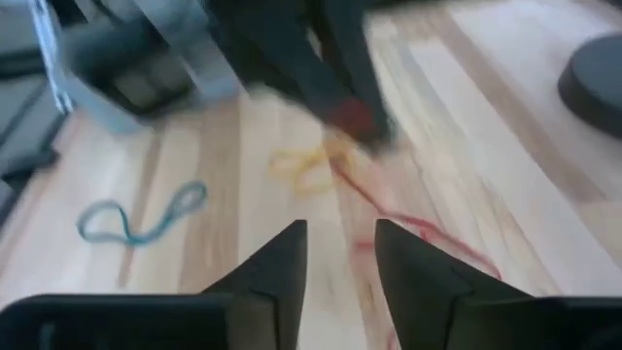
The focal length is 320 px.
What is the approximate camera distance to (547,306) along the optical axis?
0.038 m

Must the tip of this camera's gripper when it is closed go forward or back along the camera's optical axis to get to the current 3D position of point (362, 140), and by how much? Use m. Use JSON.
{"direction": "forward", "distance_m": 0.019}

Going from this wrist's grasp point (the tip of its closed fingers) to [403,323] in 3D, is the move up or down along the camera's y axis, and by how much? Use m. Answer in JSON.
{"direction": "down", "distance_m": 0.020}

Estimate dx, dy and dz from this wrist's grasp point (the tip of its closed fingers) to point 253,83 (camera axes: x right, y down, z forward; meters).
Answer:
(-0.039, -0.063, 0.040)

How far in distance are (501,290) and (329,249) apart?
18.8 centimetres

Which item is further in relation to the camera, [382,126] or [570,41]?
[570,41]

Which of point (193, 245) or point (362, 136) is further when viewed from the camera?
point (193, 245)

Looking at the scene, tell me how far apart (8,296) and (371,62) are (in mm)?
333

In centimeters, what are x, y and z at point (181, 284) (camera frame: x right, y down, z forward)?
(-10.1, 8.3, 24.2)

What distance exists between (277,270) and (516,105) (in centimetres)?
34.0

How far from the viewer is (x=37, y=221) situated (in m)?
0.302

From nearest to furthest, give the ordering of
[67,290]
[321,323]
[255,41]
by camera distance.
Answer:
1. [255,41]
2. [321,323]
3. [67,290]

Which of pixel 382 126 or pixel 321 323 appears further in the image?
pixel 321 323

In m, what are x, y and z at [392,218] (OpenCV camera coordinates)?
(0.064, 0.033, 0.255)

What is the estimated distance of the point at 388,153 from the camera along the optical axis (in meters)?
0.298

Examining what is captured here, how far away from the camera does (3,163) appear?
358mm

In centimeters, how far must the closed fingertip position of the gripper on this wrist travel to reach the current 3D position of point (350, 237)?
14.4

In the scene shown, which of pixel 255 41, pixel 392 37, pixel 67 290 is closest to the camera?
pixel 255 41

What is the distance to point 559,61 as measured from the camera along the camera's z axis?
1.148 ft

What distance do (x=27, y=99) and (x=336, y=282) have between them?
0.512 meters

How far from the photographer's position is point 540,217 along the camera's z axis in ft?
0.781

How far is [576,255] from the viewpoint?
0.217 meters

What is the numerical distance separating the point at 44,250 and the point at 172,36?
0.854ft

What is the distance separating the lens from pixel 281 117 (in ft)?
1.153

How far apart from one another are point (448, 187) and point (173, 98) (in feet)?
0.720

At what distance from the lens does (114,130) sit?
367 mm

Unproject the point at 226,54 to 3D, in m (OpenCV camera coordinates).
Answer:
(-0.035, -0.050, 0.128)
